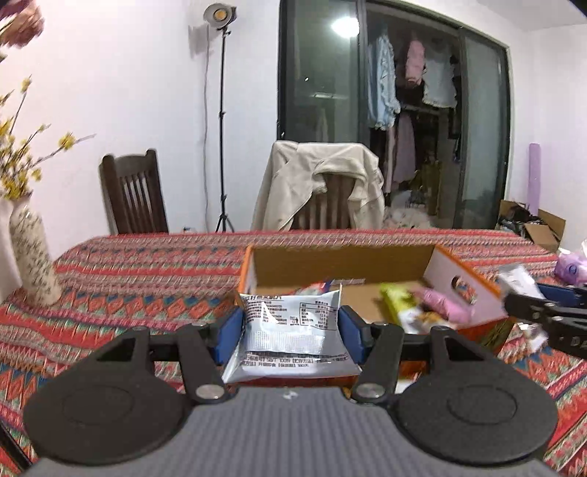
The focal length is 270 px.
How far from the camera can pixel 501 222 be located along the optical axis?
2125 mm

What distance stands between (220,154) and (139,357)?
5.893 feet

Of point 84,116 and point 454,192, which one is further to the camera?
point 454,192

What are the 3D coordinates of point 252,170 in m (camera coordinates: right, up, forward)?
(-0.265, 0.506, 1.821)

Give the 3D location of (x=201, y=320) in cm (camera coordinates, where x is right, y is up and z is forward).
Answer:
(-12.1, -10.3, 34.8)

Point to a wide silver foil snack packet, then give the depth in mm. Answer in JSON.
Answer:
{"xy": [292, 327], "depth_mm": 139}

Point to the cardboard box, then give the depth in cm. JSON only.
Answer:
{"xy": [341, 260], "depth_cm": 43.6}

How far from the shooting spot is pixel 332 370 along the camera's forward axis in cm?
11.9

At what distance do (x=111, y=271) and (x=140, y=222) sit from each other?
49.7 centimetres

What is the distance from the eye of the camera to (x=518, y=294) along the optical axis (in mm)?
162

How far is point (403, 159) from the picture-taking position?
3.153 meters

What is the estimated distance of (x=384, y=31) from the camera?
198.7cm

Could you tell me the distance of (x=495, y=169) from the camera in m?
2.136

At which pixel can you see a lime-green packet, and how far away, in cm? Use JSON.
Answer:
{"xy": [398, 305], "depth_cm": 34.7}

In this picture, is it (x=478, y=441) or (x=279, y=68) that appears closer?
(x=478, y=441)

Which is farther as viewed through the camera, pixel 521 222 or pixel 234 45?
pixel 521 222

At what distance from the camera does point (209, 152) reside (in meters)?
1.665

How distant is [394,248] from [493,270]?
28.4cm

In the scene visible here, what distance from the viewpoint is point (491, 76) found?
5.806ft

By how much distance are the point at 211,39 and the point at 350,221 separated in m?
1.498

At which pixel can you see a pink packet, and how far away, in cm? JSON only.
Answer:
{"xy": [442, 305], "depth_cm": 30.5}
